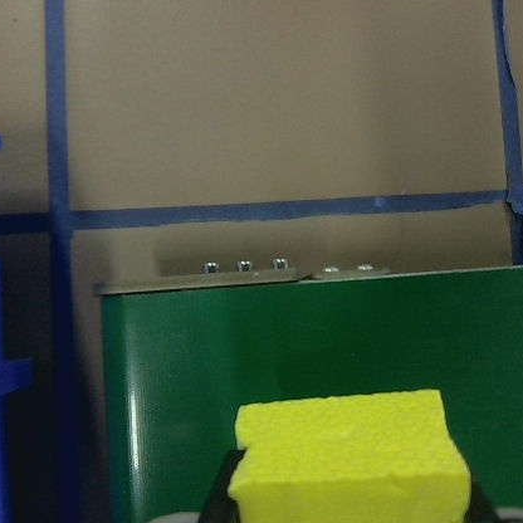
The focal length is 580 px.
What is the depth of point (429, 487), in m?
0.128
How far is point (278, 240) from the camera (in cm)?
30.5
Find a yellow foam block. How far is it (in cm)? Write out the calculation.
Location: (350, 484)
Edge pixels: (231, 481), (469, 481)
Span in the image = 469 - 231 = 238 px
True span ~ 5.3 cm
Depth = focal length * true span / span in the image = 580 * 5.3 / 238 = 12.9 cm
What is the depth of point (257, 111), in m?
0.309
